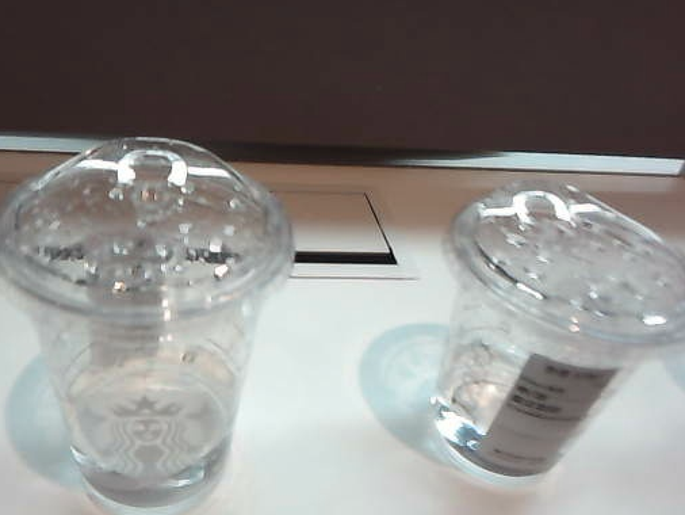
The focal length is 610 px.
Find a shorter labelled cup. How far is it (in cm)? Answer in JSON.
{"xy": [553, 334], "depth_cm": 21.6}
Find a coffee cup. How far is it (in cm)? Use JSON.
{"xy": [142, 323], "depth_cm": 17.5}
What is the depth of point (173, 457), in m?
0.227
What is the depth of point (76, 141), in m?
0.482
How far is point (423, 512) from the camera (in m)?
0.268
